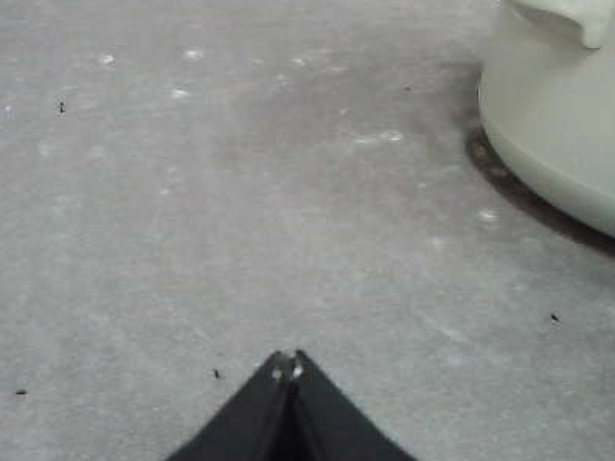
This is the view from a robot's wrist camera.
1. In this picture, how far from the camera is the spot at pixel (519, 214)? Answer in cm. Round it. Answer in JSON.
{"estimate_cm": 37}
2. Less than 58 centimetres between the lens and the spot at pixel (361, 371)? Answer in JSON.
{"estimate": true}
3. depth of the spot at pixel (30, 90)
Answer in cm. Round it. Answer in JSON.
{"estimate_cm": 48}
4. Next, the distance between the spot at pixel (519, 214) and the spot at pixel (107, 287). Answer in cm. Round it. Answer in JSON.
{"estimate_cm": 21}
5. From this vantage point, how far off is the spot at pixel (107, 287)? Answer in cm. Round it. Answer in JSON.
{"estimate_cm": 31}
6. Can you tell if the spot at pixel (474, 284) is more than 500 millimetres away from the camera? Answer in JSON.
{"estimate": false}
